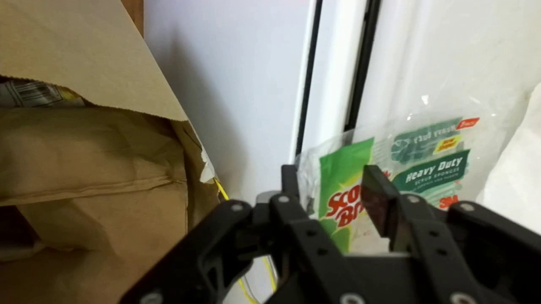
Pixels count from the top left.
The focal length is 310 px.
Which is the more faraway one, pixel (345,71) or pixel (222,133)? pixel (222,133)
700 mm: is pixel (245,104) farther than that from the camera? no
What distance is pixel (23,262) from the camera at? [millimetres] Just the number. 340
